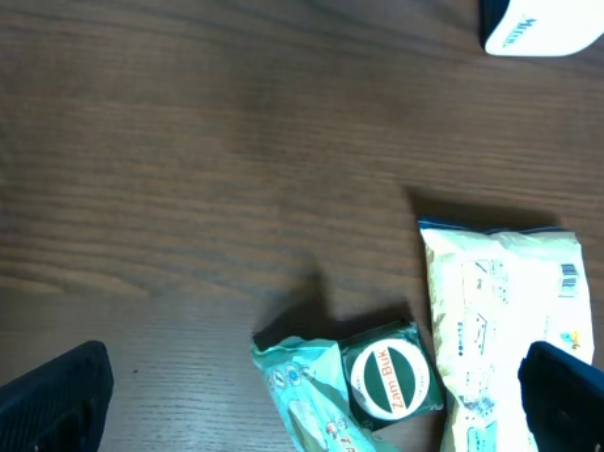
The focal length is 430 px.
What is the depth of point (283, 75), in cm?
32.9
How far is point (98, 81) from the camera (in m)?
0.315
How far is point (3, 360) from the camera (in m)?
0.293
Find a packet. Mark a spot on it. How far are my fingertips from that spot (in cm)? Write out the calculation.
Where the fingertips would meet: pixel (308, 367), depth ~ 9.5 cm
Packet: pixel (509, 287), depth ~ 27.5 cm
Forward = object depth - fingertip depth = 27.5 - 9.5 = 18.0 cm
Right of the fingertips ~ 12.8 cm
Down from the fingertips ~ 1.2 cm
Straight-line distance = sqrt(forward**2 + right**2 + down**2) = sqrt(18.0**2 + 12.8**2 + 1.2**2) = 22.1 cm
